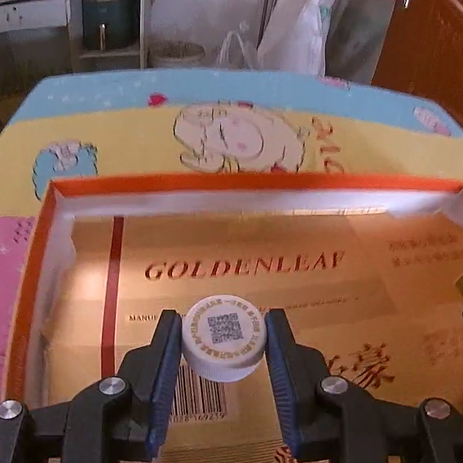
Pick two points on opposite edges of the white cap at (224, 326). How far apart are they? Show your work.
True size ~ 3.1 cm
Endpoints: (224, 295), (224, 382)
Size in pixels = 382 - 295 = 87 px
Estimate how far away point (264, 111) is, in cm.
31.3
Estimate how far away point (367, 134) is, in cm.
31.2
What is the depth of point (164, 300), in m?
0.17
